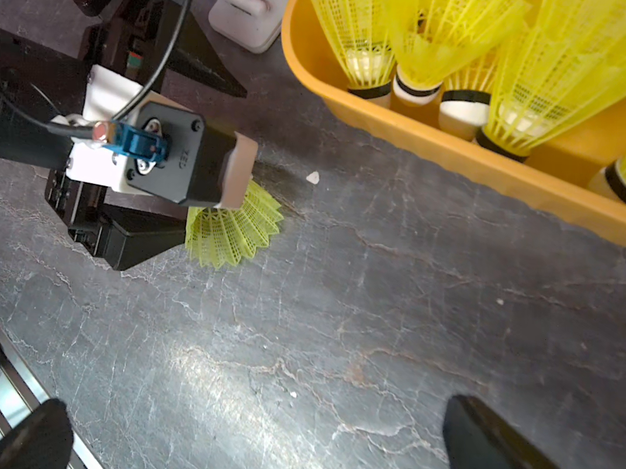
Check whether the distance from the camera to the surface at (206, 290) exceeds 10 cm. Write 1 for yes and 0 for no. 1
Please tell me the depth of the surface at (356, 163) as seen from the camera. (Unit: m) 0.265 m
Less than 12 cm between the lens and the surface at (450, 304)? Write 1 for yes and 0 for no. 0
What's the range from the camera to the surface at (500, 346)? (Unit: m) 0.229 m
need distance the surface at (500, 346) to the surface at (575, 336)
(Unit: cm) 3.4 cm
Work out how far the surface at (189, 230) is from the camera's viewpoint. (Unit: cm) 25.0 cm
